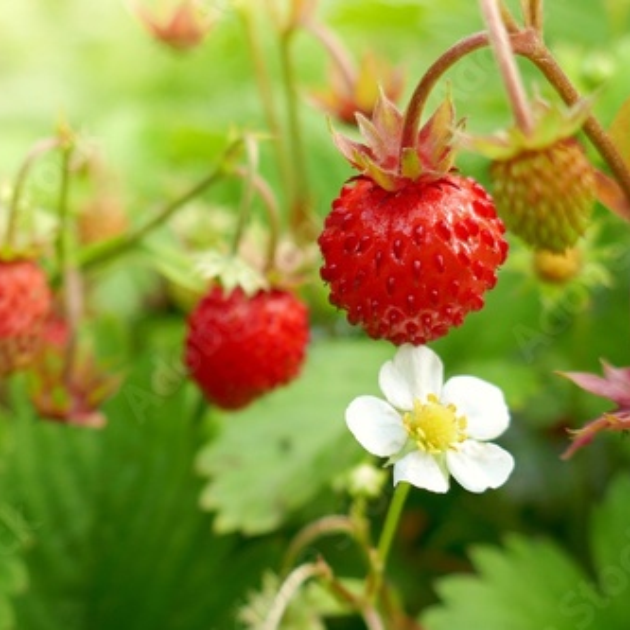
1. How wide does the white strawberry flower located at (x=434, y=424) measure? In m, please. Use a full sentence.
The white strawberry flower located at (x=434, y=424) has a width of 0.013 m.
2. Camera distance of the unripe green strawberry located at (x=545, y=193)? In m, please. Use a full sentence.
Looking through the camera, the unripe green strawberry located at (x=545, y=193) is about 0.141 m away.
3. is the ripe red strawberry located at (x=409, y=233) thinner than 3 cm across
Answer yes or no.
Yes
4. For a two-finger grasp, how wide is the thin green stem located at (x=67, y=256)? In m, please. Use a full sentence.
For the thin green stem located at (x=67, y=256), the width is 0.001 m.
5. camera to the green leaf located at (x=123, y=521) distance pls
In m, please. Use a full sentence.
From the viewpoint of this photo, the green leaf located at (x=123, y=521) is 0.212 m away.
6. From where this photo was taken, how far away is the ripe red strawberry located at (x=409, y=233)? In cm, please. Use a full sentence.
The ripe red strawberry located at (x=409, y=233) is at a depth of 14.2 cm.
